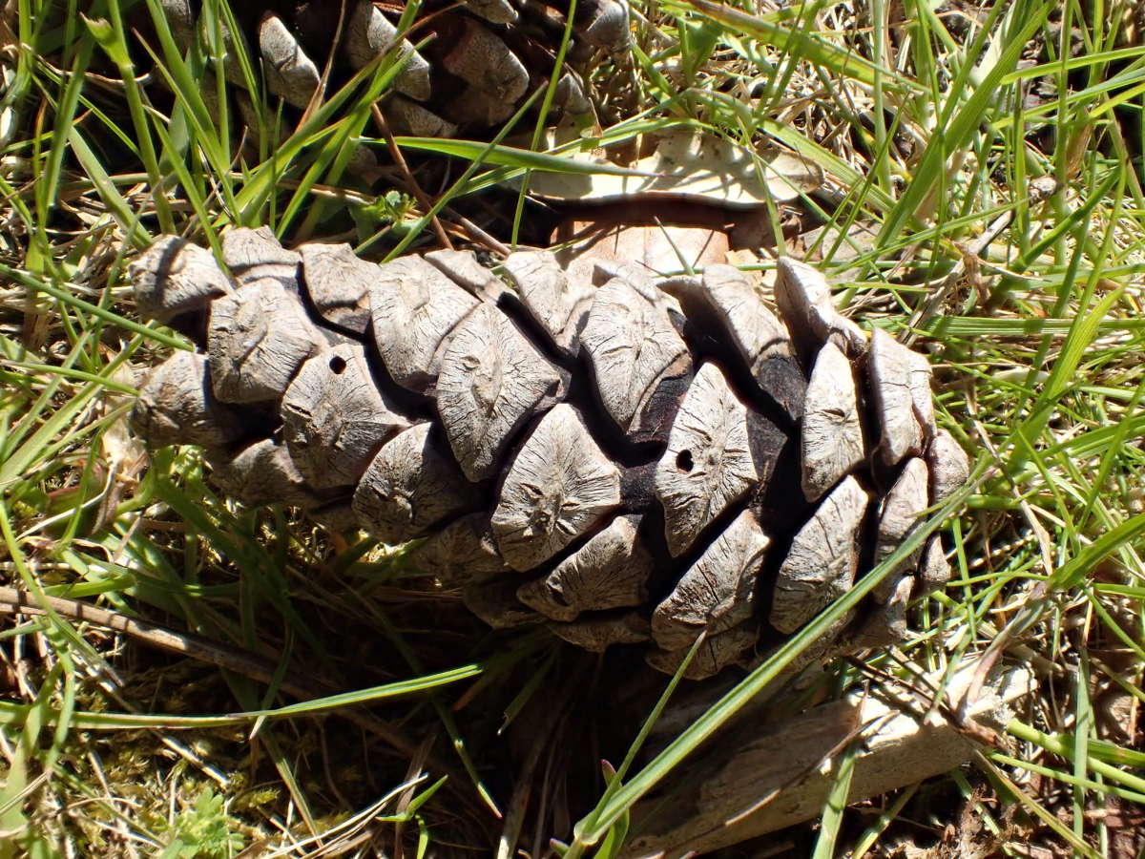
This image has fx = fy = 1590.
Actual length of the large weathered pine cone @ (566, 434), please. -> 5.0 in
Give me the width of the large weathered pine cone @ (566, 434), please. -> 2.2 in
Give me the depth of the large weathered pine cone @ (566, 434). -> 9.5 in
